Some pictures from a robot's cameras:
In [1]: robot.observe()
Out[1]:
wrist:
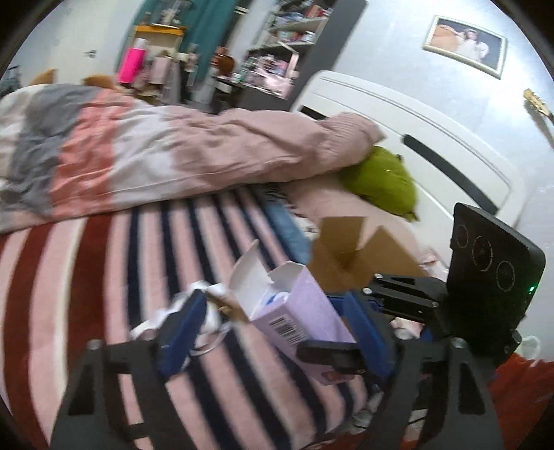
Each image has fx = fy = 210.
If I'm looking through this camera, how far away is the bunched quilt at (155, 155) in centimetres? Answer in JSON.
{"value_cm": 39.5}
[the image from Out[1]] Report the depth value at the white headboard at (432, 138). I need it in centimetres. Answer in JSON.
{"value_cm": 65.3}
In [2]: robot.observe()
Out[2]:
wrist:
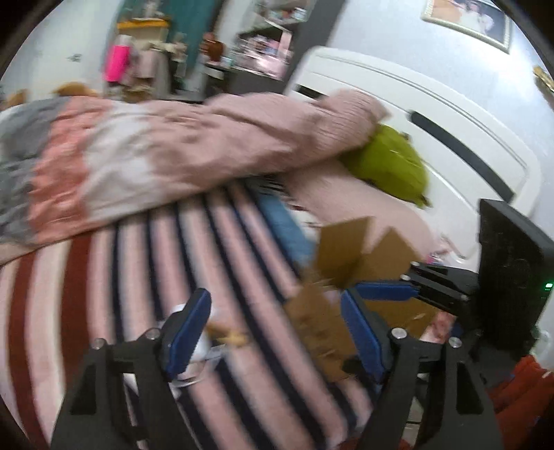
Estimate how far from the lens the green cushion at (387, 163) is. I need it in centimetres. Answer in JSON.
{"value_cm": 58.2}
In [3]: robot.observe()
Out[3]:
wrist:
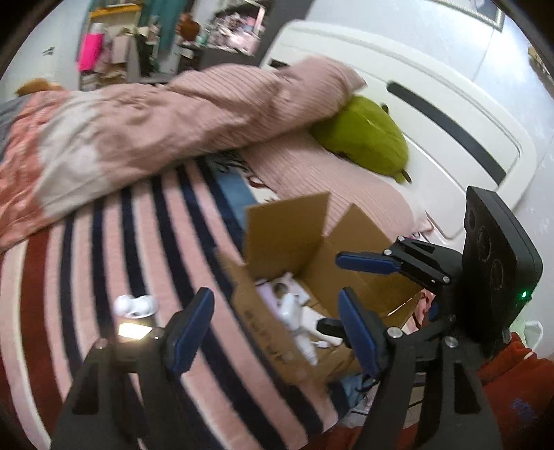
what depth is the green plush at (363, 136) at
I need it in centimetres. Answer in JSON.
{"value_cm": 52.6}
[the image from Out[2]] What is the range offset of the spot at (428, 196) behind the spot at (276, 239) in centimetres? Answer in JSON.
{"value_cm": 16.4}
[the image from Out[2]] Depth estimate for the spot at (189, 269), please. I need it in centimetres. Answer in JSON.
{"value_cm": 34.5}
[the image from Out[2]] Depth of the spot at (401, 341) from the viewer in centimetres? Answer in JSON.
{"value_cm": 6.9}
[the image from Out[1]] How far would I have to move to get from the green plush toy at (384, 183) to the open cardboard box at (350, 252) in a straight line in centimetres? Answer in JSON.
{"value_cm": 41.8}
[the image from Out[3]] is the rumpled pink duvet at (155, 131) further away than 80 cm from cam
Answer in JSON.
{"value": false}
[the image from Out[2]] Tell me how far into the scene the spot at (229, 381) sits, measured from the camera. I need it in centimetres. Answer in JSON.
{"value_cm": 23.3}
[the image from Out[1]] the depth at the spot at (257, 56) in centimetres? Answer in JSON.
{"value_cm": 173.4}
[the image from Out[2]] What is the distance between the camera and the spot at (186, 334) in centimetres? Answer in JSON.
{"value_cm": 8.2}
